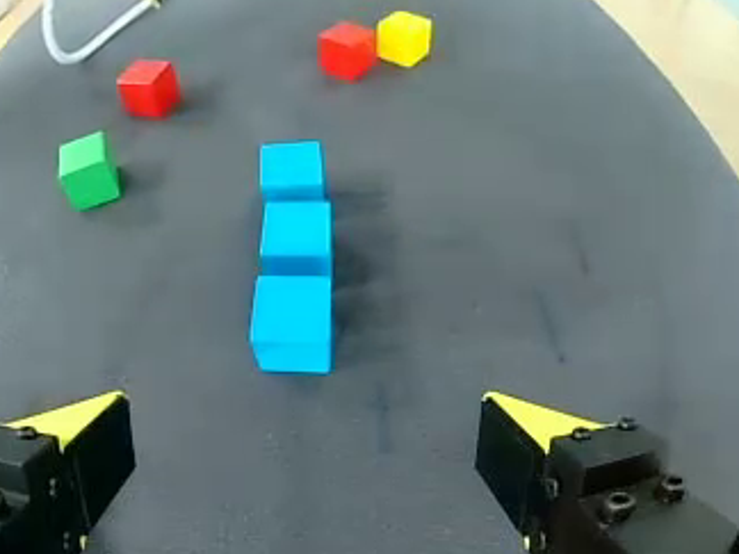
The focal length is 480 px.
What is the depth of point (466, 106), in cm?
31.0
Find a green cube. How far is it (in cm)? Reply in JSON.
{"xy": [87, 158], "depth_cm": 24.9}
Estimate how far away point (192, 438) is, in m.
0.178
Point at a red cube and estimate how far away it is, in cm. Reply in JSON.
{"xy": [149, 87], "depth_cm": 29.7}
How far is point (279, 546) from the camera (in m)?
0.150
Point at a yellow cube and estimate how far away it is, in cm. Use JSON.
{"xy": [407, 33], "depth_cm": 32.6}
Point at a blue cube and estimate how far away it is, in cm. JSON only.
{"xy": [290, 338], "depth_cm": 17.5}
